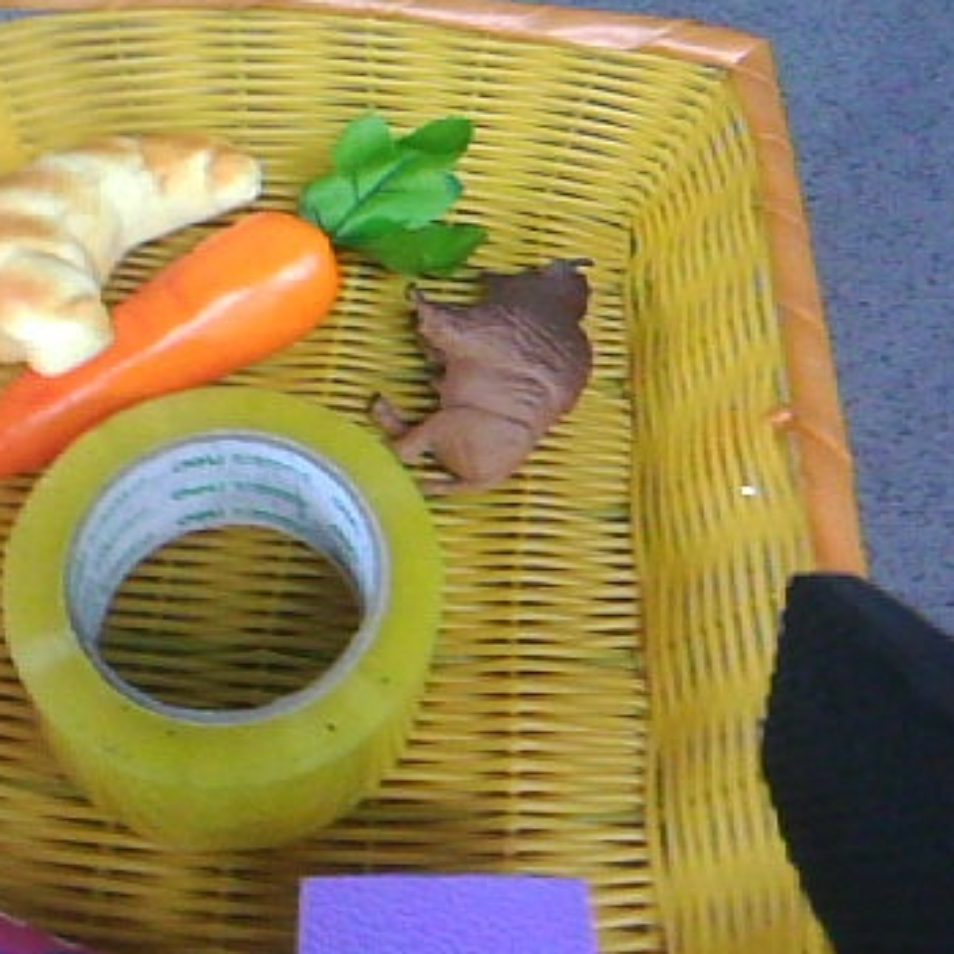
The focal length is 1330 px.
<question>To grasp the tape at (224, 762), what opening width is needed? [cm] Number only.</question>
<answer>10.8</answer>
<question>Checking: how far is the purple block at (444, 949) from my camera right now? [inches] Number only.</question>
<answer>10.8</answer>
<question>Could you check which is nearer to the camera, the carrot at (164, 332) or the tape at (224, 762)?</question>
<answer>tape</answer>
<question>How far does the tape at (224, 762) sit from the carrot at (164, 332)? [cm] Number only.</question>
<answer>14.1</answer>
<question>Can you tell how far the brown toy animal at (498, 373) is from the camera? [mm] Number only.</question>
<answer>406</answer>
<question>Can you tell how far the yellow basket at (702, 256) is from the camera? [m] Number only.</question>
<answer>0.424</answer>
